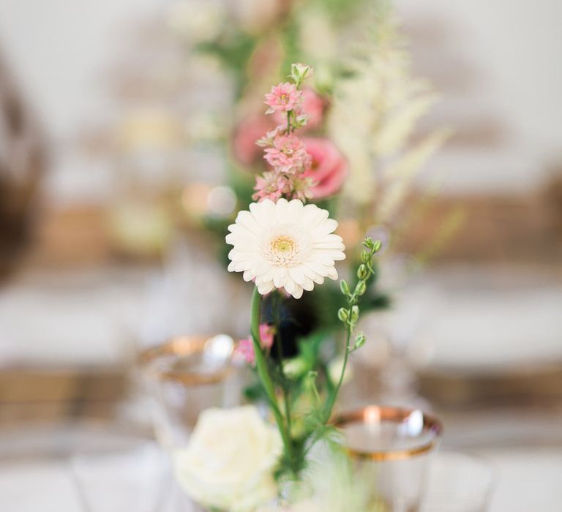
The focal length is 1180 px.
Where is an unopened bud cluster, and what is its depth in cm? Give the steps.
Location: (358, 291)
Edge pixels: (349, 349), (369, 238)
Size in pixels = sqrt((369 - 349)^2 + (349 - 238)^2) = 113 px
Physical size ≈ 7.9 cm
Depth = focal length * physical size / size in pixels = 1180 * 7.9 / 113 = 82.5 cm
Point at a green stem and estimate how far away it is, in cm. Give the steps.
Location: (267, 377)
Edge pixels: (254, 288), (295, 474)
Size in pixels = sqrt((295 - 254)^2 + (474 - 288)^2) = 190 px
Physical size ≈ 14.3 cm
Depth = focal length * physical size / size in pixels = 1180 * 14.3 / 190 = 88.8 cm
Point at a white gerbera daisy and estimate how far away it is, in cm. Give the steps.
Location: (285, 246)
Edge pixels: (226, 240), (342, 251)
Size in pixels = sqrt((342 - 226)^2 + (251 - 240)^2) = 117 px
Physical size ≈ 7.8 cm
Depth = focal length * physical size / size in pixels = 1180 * 7.8 / 117 = 78.7 cm
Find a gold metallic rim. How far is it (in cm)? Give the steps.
Location: (396, 418)
Edge pixels: (334, 425), (440, 437)
Size in pixels = sqrt((440 - 334)^2 + (437 - 425)^2) = 107 px
Physical size ≈ 8.6 cm
Depth = focal length * physical size / size in pixels = 1180 * 8.6 / 107 = 94.8 cm
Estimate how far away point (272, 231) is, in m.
0.795
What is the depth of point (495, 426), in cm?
145.0
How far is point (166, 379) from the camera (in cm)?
106.0
